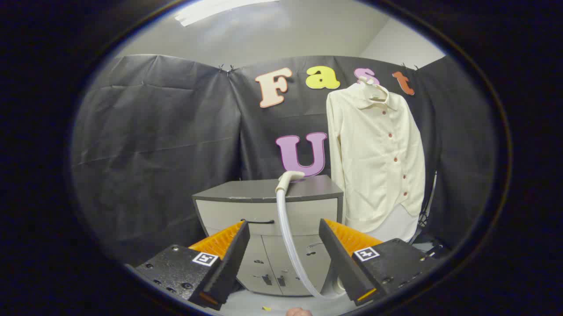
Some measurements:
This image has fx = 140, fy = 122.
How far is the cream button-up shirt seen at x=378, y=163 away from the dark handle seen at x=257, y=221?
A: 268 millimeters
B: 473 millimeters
B
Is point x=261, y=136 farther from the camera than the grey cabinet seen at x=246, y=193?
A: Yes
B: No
A
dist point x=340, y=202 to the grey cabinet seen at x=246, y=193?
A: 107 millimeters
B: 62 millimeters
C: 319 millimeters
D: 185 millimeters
C
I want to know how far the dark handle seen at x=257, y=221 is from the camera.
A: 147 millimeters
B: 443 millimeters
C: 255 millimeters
B
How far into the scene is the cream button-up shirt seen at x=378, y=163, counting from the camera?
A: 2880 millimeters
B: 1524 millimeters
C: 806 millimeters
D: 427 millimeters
D
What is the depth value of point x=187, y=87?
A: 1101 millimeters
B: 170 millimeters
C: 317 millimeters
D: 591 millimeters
D
